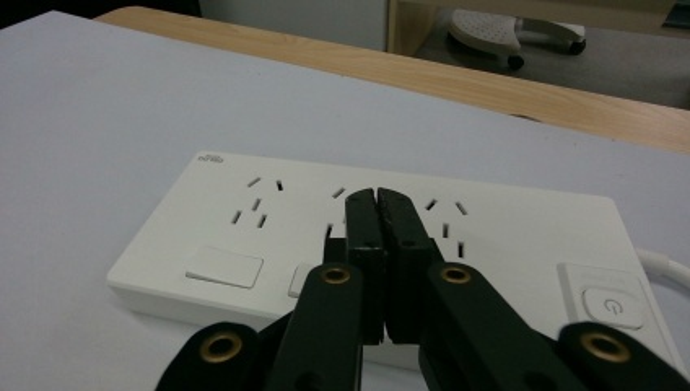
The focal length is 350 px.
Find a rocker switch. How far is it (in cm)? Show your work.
Pixel: (222, 269)
Endpoints: (221, 282), (227, 252)
Size in the image = √((227 − 221)² + (282 − 252)²) = 31 px
Actual size ≈ 1.3 cm
Depth = focal length × actual size ÷ size in the image = 350 × 1.3 ÷ 31 = 14.7 cm
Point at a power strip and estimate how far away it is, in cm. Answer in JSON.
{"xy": [236, 233], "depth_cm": 15.6}
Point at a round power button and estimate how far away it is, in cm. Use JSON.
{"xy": [607, 303], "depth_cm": 12.5}
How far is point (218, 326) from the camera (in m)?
0.062
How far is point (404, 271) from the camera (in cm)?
7.8
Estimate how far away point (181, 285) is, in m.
0.140
